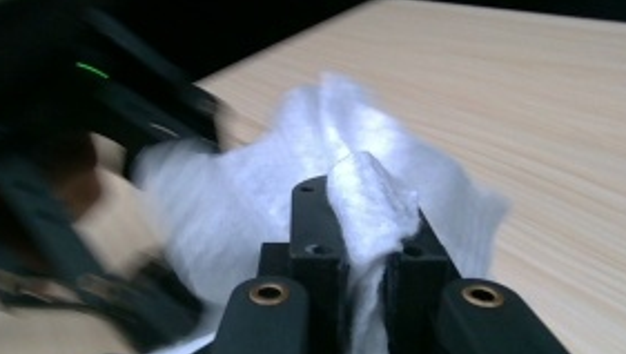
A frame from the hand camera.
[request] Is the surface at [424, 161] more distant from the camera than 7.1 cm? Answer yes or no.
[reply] yes
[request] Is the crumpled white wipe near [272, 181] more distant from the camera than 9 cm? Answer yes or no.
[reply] yes
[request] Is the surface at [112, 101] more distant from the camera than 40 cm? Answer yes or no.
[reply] no
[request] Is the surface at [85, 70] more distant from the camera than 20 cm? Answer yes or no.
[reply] no
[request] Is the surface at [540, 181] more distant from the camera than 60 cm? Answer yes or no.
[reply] no
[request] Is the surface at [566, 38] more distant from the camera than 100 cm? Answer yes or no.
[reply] no
